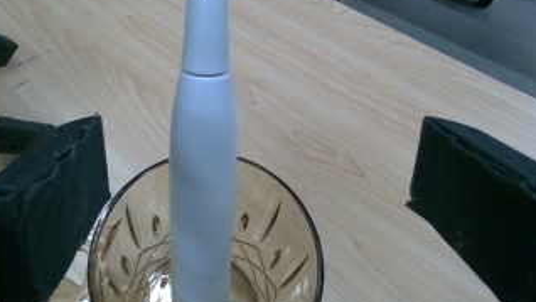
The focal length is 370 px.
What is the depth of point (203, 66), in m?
0.112
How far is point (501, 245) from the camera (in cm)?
6.8
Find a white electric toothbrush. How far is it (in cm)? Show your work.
Position in the image: (203, 134)
Endpoints: (174, 109), (235, 109)
Apparent span = 235 - 174 = 61 px
Physical span ≈ 1.9 cm
Depth = focal length × physical span / apparent span = 370 × 1.9 / 61 = 11.5 cm
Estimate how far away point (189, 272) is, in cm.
13.7
